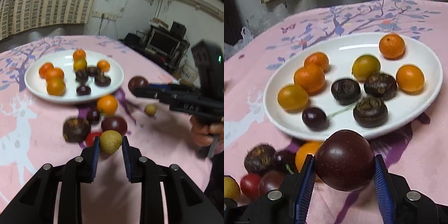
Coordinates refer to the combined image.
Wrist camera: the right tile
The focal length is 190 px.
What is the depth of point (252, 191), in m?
0.156
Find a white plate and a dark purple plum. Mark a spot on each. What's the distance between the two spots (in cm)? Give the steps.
White plate: pixel (432, 62), depth: about 24.1 cm
Dark purple plum: pixel (344, 164), depth: about 10.5 cm
Offset in the image plane: about 15.8 cm
Depth offset = 24.1 - 10.5 = 13.6 cm
Straight-line distance = sqrt(offset in the image plane^2 + depth offset^2) = sqrt(15.8^2 + 13.6^2) = 20.8 cm
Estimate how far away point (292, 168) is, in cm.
17.8
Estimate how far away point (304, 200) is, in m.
0.084
